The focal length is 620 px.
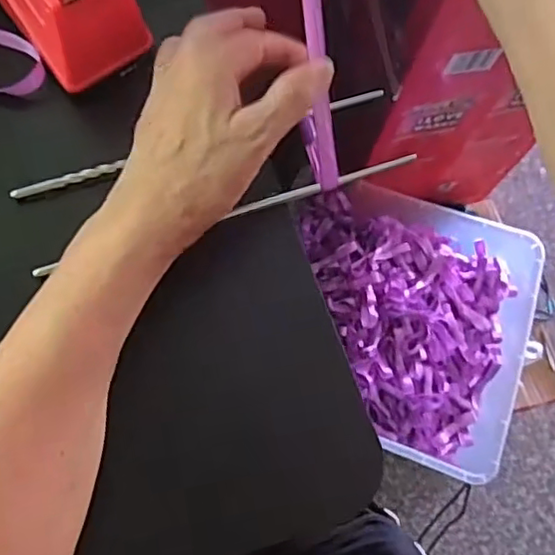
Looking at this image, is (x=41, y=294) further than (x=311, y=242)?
No

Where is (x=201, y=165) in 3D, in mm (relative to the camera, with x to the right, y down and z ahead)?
(-36, -52, 290)

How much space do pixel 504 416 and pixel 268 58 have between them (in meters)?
0.524

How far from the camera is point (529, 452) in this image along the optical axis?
1122mm

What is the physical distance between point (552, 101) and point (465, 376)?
0.492 metres

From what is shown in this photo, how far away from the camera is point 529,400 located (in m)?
0.870

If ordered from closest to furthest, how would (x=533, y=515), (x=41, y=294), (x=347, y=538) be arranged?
1. (x=41, y=294)
2. (x=347, y=538)
3. (x=533, y=515)

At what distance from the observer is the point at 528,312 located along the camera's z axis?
2.488 feet

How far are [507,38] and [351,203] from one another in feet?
1.561

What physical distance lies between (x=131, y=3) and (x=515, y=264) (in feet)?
1.950

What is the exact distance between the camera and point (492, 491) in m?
1.099

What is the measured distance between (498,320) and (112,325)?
0.602 metres

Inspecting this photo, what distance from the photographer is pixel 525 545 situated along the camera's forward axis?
1.076 meters

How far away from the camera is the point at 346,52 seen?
0.729 meters

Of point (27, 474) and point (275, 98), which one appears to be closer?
point (27, 474)

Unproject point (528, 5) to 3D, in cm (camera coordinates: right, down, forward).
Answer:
(11.4, -12.5, 30.0)

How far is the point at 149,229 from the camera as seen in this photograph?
0.285 m

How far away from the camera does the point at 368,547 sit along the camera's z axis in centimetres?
47.3

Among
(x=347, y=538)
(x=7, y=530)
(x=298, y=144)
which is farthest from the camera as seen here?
(x=298, y=144)

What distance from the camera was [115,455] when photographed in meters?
0.501

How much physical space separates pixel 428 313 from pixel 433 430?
0.135 m

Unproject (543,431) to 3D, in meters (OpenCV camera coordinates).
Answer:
(0.464, 0.273, 1.134)
